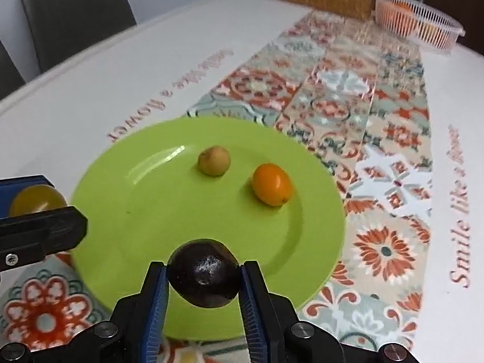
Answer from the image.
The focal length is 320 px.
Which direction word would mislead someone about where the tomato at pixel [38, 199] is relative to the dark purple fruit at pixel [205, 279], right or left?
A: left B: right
B

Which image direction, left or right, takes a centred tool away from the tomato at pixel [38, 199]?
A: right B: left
A

